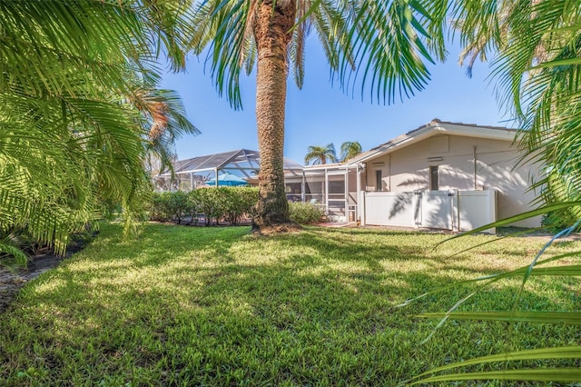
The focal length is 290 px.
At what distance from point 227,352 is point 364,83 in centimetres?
261

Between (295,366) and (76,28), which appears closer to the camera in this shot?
(76,28)

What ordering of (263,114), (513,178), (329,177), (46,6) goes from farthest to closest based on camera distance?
(329,177) > (513,178) > (263,114) > (46,6)

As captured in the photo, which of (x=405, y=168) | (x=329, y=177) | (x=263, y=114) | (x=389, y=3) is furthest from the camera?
(x=329, y=177)

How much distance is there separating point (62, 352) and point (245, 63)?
41.8ft

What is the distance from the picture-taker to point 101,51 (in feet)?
5.26

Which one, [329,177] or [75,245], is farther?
[329,177]

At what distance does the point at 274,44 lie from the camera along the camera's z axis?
26.0ft

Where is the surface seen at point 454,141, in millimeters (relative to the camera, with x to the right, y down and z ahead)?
(6759, -2153, 11969)

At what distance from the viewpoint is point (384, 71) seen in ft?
6.64

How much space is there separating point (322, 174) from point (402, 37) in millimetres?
15939

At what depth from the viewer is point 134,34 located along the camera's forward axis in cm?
169

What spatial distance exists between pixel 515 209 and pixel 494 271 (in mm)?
7385

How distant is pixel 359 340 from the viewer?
116 inches

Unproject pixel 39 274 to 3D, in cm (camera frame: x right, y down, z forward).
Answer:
(-495, 160, 572)

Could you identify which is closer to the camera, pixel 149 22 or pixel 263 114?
pixel 149 22

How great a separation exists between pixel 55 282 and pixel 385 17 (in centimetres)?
607

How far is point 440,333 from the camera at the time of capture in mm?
3039

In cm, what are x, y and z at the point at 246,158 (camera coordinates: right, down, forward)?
(-253, -201, 1669)

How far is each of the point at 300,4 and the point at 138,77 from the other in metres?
7.81

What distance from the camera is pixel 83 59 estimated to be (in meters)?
1.54

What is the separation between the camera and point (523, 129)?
10.2ft

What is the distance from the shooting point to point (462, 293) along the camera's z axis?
4.12 meters
